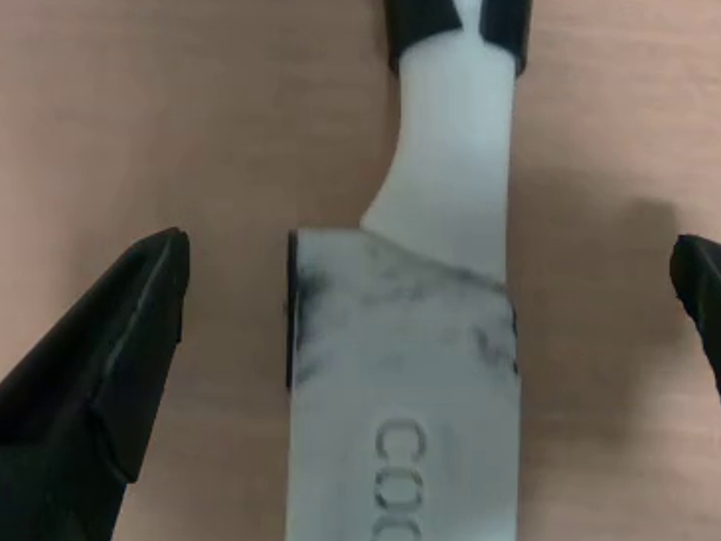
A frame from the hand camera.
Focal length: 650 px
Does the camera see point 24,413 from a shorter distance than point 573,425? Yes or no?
yes
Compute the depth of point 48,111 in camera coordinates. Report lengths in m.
0.144
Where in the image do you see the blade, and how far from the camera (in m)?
403,464, 0.122 m
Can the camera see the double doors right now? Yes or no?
no
